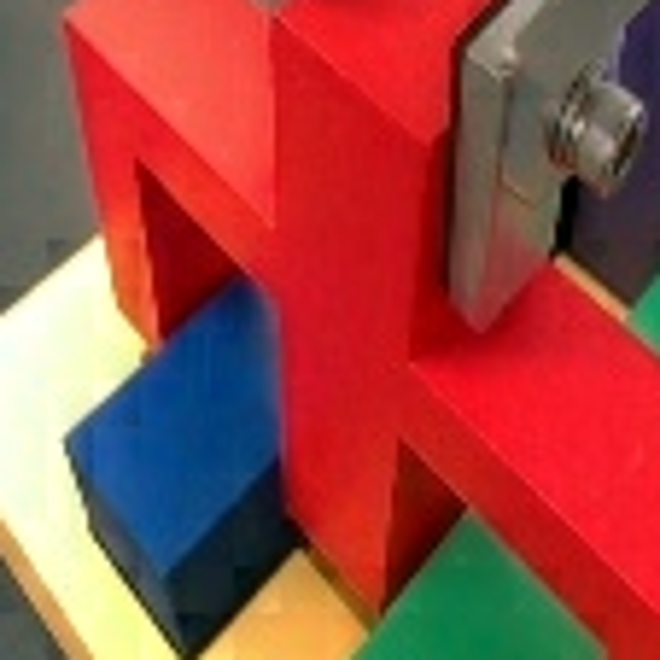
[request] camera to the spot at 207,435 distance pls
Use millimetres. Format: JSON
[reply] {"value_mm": 198}
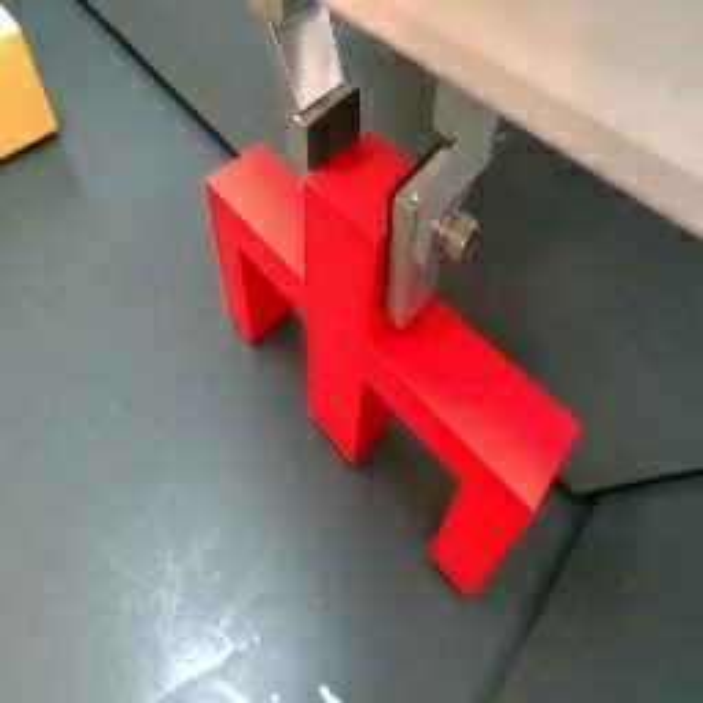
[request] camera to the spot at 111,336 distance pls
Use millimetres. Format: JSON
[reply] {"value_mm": 223}
